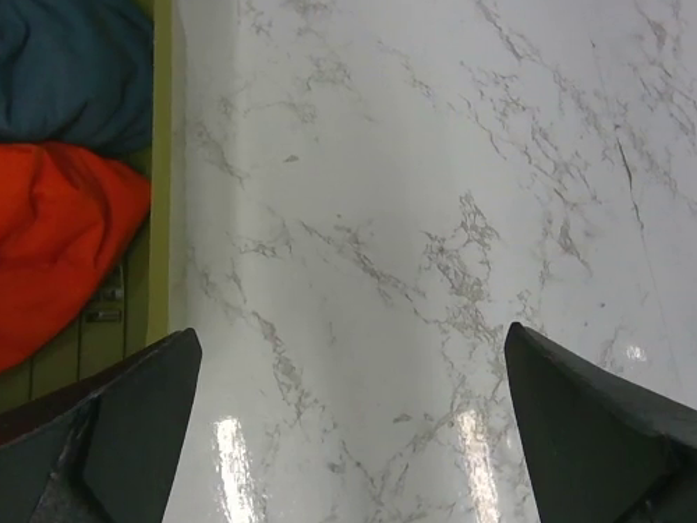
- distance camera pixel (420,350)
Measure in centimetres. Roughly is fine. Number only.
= 44
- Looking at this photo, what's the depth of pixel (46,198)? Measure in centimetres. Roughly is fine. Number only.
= 34
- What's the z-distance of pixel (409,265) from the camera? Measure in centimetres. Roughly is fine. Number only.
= 45
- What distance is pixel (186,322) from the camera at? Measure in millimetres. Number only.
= 423
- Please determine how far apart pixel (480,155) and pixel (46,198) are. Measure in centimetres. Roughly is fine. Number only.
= 34
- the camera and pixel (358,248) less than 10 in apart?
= Nope.
